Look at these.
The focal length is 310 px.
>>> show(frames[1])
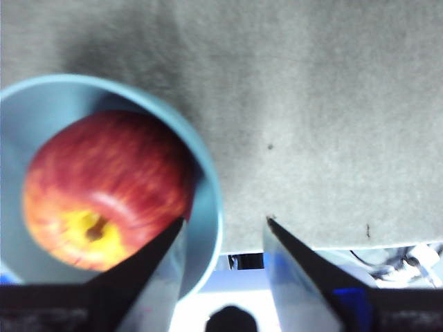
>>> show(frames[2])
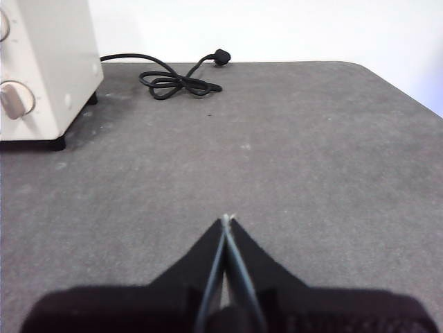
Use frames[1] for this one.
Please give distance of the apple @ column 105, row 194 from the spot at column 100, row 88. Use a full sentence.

The apple @ column 105, row 194 and the spot at column 100, row 88 sit about 5.7 centimeters from each other.

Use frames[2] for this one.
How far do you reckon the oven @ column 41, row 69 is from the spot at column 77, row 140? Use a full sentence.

The distance of the oven @ column 41, row 69 from the spot at column 77, row 140 is about 11.3 centimeters.

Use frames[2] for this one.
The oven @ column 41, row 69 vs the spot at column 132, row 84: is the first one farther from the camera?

No

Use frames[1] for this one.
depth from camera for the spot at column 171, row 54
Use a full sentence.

Measured from the camera, the spot at column 171, row 54 is 16.4 centimeters away.

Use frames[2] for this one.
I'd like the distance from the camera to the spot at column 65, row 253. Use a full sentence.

The depth of the spot at column 65, row 253 is 26.1 centimeters.

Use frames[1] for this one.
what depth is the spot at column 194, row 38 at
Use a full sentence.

The depth of the spot at column 194, row 38 is 16.1 centimeters.

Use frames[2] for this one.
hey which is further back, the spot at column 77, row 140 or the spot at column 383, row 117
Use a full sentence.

Measured from the camera, the farther of the spot at column 77, row 140 and the spot at column 383, row 117 is the spot at column 383, row 117.

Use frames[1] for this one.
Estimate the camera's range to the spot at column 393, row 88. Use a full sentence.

The z-distance from the camera to the spot at column 393, row 88 is 15.9 centimeters.

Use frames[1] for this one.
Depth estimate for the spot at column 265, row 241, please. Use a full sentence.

Measured from the camera, the spot at column 265, row 241 is 12.3 centimeters away.

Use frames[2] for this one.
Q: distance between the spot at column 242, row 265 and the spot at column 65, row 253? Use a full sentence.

Measured in 3D, the distance from the spot at column 242, row 265 to the spot at column 65, row 253 is 22.5 centimeters.

